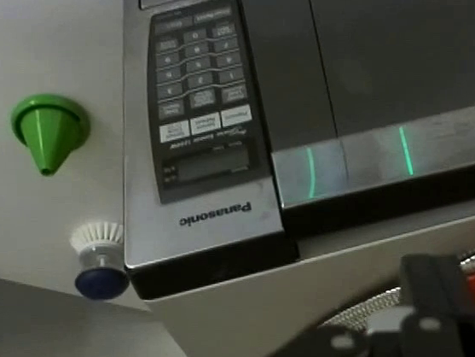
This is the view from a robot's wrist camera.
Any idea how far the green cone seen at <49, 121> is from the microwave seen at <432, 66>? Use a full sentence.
In the real scene, the green cone seen at <49, 121> and the microwave seen at <432, 66> are separated by 38.3 cm, point to point.

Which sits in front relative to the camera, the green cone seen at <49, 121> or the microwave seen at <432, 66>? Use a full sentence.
Between the green cone seen at <49, 121> and the microwave seen at <432, 66>, the lens is nearest to the microwave.

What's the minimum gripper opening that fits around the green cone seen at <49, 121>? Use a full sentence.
To grasp the green cone seen at <49, 121>, the gripper must open about 6.1 cm.

